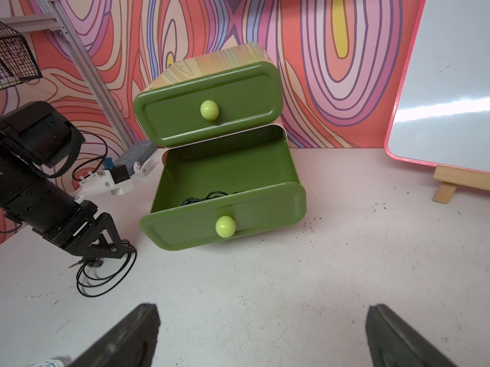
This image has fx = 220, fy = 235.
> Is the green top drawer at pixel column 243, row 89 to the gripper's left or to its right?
Left for the green top drawer at pixel column 243, row 89.
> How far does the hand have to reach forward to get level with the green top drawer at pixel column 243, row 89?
It's 0.263 meters.
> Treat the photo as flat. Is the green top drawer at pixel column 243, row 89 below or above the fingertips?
In the photo, the green top drawer at pixel column 243, row 89 is above the fingertips.
